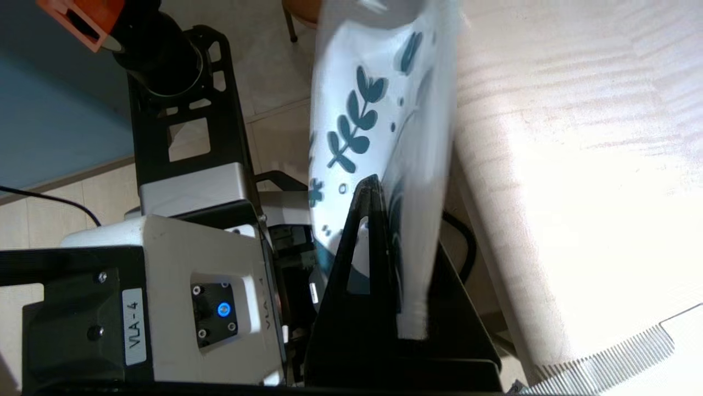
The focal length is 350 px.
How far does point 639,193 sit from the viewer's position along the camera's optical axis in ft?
0.760

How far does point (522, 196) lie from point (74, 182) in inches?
57.93

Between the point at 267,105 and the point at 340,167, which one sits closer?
the point at 340,167

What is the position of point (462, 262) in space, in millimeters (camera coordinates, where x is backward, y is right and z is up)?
(-985, 305, -184)

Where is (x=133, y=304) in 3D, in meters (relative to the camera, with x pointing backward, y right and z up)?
(-0.203, -0.126, -0.063)

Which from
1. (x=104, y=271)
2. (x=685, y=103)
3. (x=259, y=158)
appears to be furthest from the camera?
(x=259, y=158)

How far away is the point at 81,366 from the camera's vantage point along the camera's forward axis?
187mm

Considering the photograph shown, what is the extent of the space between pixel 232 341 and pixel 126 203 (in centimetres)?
109.0

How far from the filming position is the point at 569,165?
0.794 ft

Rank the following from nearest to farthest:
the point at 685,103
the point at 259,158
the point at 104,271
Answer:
the point at 104,271
the point at 685,103
the point at 259,158

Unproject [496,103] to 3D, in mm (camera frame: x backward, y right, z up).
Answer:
(-260, 105, 67)

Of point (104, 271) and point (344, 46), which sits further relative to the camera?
point (104, 271)

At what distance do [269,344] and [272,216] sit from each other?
43.2cm

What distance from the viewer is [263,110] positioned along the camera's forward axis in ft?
3.899

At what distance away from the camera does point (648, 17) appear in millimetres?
257

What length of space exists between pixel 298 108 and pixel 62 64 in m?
0.602

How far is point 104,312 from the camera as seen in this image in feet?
0.635

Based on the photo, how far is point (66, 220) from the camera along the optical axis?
3.933 feet

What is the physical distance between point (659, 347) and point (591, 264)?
0.058 m

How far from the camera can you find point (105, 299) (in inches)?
7.73

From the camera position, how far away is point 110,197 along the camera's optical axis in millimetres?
1199

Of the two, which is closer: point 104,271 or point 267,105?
point 104,271

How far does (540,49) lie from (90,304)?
338 mm
